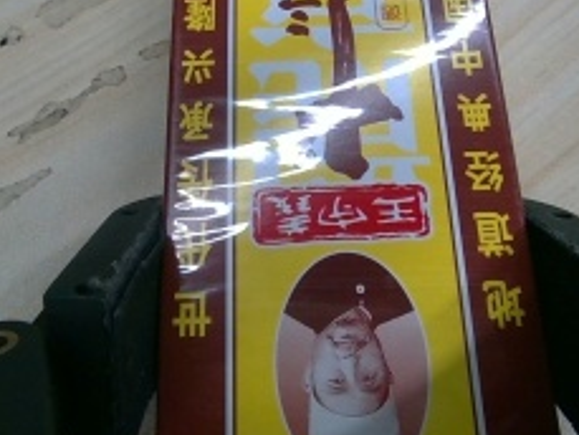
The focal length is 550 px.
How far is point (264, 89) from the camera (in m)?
0.086
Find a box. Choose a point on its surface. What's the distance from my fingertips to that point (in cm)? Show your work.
Where the fingertips would meet: pixel (337, 236), depth ≈ 11.4 cm
Box: pixel (352, 390), depth ≈ 7.1 cm
Forward = object depth − fingertip depth = 7.1 − 11.4 = -4.3 cm
Right of the fingertips ≈ -0.2 cm
Down from the fingertips ≈ 1.7 cm
Distance = √(forward² + right² + down²) = √((-4.3)² + (-0.2)² + 1.7²) = 4.6 cm
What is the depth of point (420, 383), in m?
0.072
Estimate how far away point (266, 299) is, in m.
0.075
